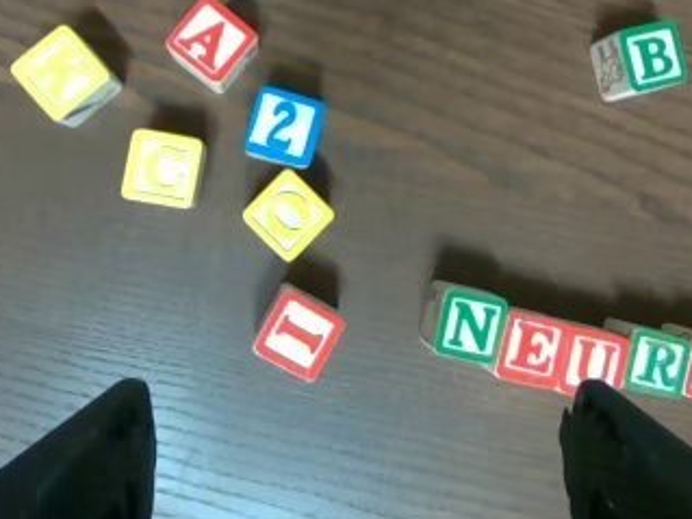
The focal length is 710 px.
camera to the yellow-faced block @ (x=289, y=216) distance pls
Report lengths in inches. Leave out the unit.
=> 12.0
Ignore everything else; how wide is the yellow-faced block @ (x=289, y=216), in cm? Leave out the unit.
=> 3.0
